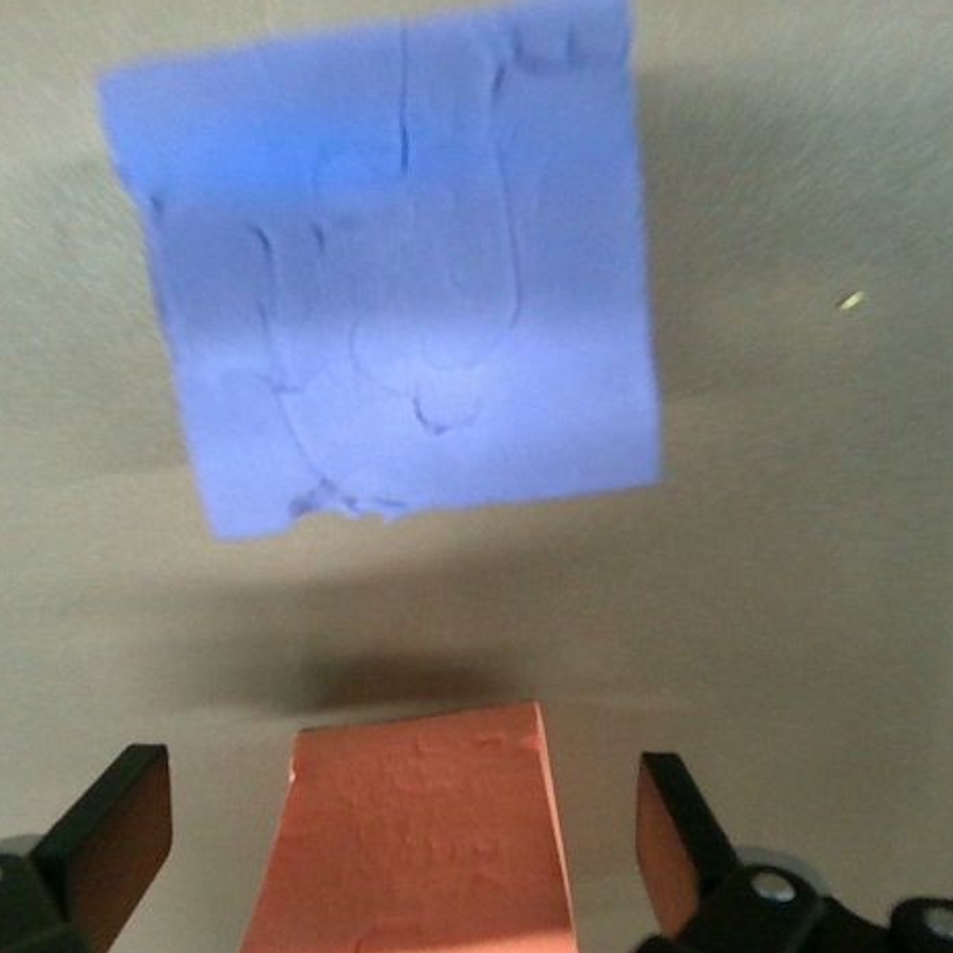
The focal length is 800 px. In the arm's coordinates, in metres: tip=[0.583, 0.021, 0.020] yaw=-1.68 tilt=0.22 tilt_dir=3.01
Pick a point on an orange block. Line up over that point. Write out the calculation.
Orange block: at (419, 837)
Spot straight below the gripper: (405, 796)
Offset right in the picture ≈ 0.003 m
Offset up in the picture ≈ -0.002 m
Picture right, in the arm's axes = (cos(yaw), sin(yaw)) = (cos(-1.68), sin(-1.68)) = (-0.109, -0.994)
Picture up, in the arm's axes = (-sin(yaw), cos(yaw)) = (0.994, -0.109)
Move = offset right · picture right + offset up · picture up = 0.003 · (-0.109, -0.994) + (-0.002) · (0.994, -0.109) = (-0.002, -0.003) m
Goal = tip + move = (0.583, 0.021) + (-0.002, -0.003) = (0.581, 0.018) m
Distance to move = √((-0.002)² + (-0.003)²) = 0.004 m
Lined up already (within 0.02 m)? 0.004 < 0.02, so yes
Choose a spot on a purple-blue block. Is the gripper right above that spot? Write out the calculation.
Purple-blue block: at (400, 281)
Spot straight below the gripper: (405, 796)
Offset right in the picture ≈ 0.006 m
Offset up in the picture ≈ 0.105 m
Picture right, in the arm's axes = (cos(yaw), sin(yaw)) = (cos(-1.68), sin(-1.68)) = (-0.109, -0.994)
Picture up, in the arm's axes = (-sin(yaw), cos(yaw)) = (0.994, -0.109)
Move = offset right · picture right + offset up · picture up = 0.006 · (-0.109, -0.994) + 0.105 · (0.994, -0.109) = (0.104, -0.017) m
Goal = tip + move = (0.583, 0.021) + (0.104, -0.017) = (0.687, 0.004) m
Distance to move = √(0.104² + (-0.017)²) = 0.105 m
Lined up (within 0.02 m)? 0.105 ≥ 0.02, so no
